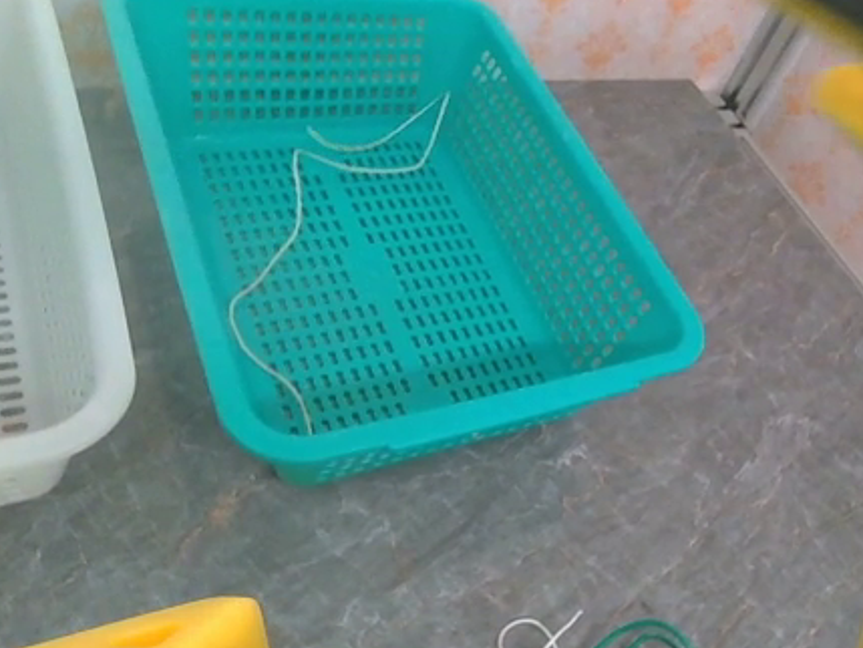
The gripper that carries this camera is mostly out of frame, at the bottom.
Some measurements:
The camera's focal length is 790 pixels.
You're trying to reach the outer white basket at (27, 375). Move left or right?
It's left for the outer white basket at (27, 375).
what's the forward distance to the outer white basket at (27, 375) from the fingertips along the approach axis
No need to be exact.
That'd be 29 centimeters.
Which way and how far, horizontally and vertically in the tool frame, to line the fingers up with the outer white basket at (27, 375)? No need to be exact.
Move 28 centimeters to the left and 12 centimeters down.
